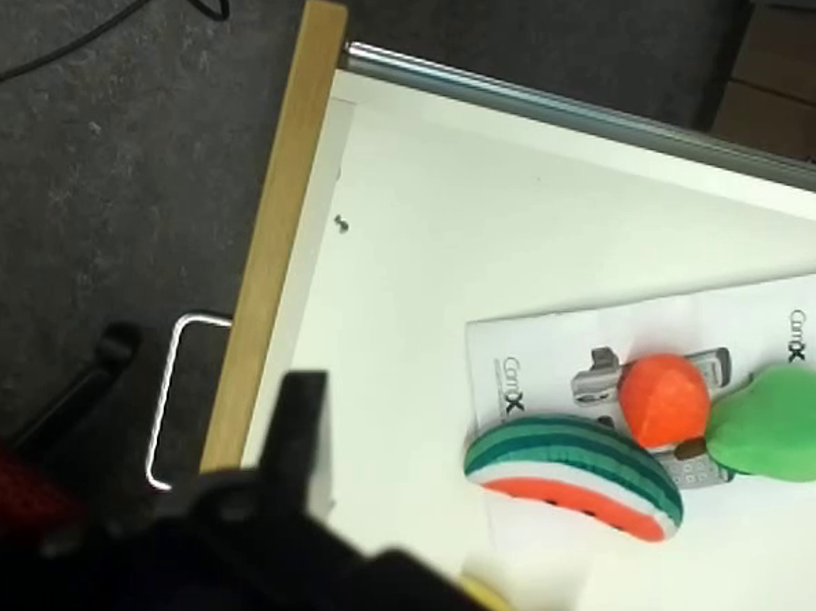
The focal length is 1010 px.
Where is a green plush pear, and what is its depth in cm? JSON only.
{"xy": [783, 423], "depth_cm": 56.0}
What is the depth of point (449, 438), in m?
0.61
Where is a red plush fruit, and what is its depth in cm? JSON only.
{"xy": [663, 401], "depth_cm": 55.9}
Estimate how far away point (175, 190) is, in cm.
127.3
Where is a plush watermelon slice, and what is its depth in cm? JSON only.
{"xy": [570, 467], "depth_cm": 55.6}
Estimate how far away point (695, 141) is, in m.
0.53
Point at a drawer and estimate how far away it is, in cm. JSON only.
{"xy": [412, 233], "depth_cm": 56.5}
